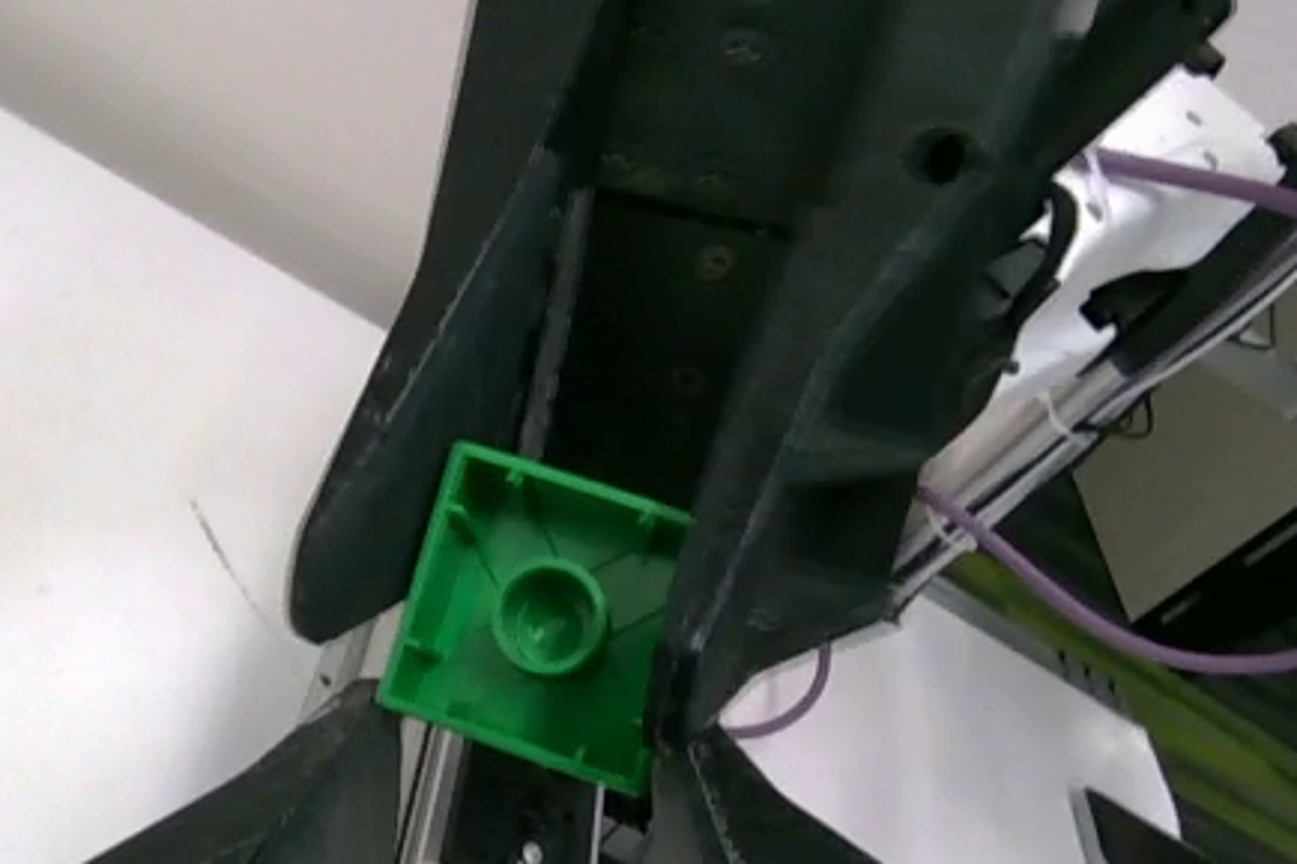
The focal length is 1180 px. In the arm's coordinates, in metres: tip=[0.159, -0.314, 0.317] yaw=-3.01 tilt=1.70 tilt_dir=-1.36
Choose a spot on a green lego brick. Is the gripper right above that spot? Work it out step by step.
Green lego brick: at (533, 608)
Where the gripper would land: (523, 718)
Offset right in the picture ≈ -0.005 m
Offset up in the picture ≈ 0.006 m
Picture right, in the arm's axes = (cos(yaw), sin(yaw)) = (cos(-3.01), sin(-3.01)) = (-0.991, -0.131)
Picture up, in the arm's axes = (-sin(yaw), cos(yaw)) = (0.131, -0.991)
Move = offset right × picture right + offset up × picture up = -0.005 × (-0.991, -0.131) + 0.006 × (0.131, -0.991) = (0.006, -0.005) m
Target = tip + move = (0.159, -0.314) + (0.006, -0.005) = (0.165, -0.319) m
Distance to move = √(0.006² + (-0.005)²) = 0.008 m
Lined up (within 0.02 m)? 0.008 < 0.02, so yes
